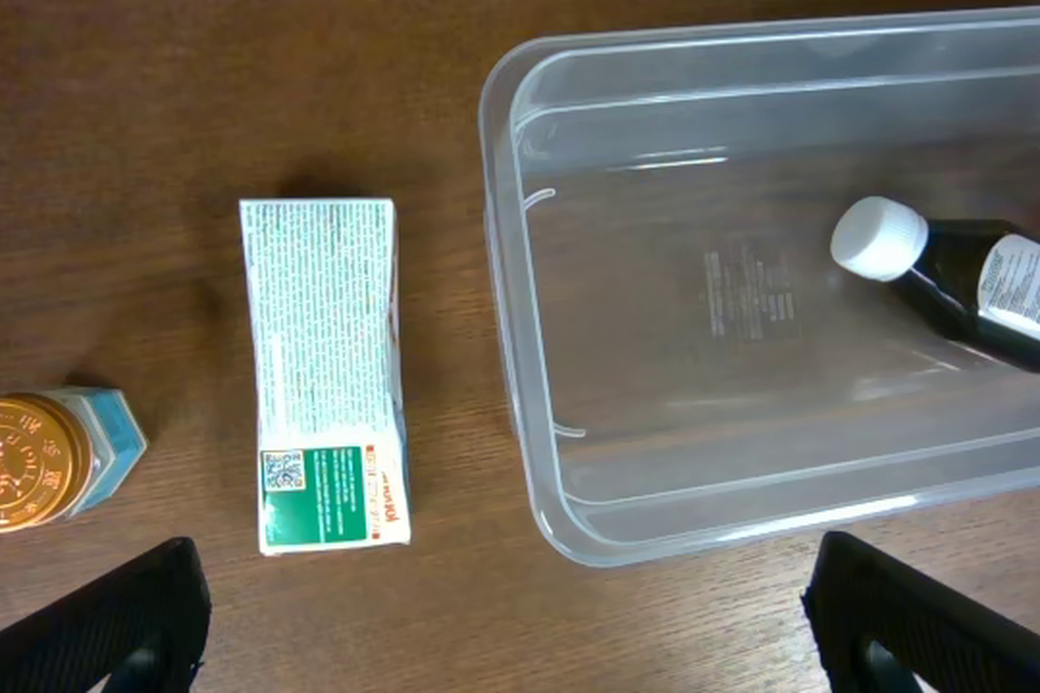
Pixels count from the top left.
the white-and-green carton near [324, 376] real width - 4.7 cm
approx. length of the white-and-green carton near [324, 376] - 11.8 cm
farther of the white cap near [881, 239] and the gold lid near [2, 459] - the white cap
